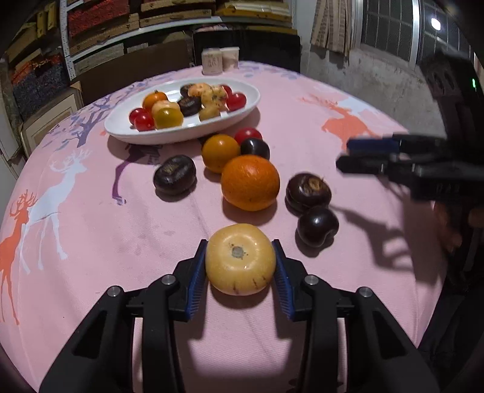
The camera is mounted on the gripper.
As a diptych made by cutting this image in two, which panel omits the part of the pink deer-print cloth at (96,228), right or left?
right

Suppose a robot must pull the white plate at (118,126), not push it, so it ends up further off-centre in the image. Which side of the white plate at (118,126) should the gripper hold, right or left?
left

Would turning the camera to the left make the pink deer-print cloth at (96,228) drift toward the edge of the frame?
no

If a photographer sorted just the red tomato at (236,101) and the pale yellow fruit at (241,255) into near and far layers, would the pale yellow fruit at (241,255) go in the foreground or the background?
the foreground

